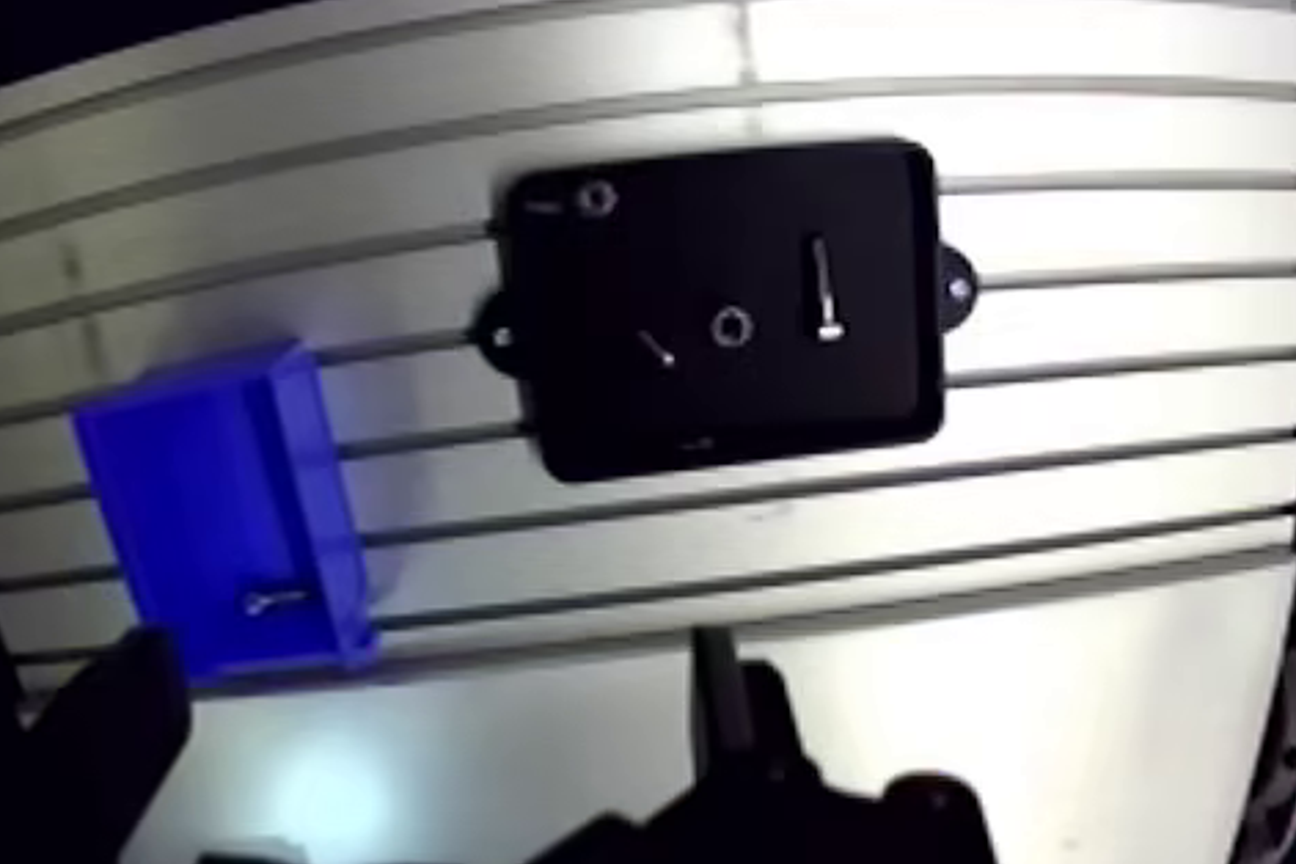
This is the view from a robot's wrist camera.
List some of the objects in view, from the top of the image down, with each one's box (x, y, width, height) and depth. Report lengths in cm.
small metal screw: [575, 179, 44, 41], 46.8 cm
small metal screw: [710, 305, 47, 44], 49.2 cm
blue plastic bin: [74, 344, 303, 336], 52.1 cm

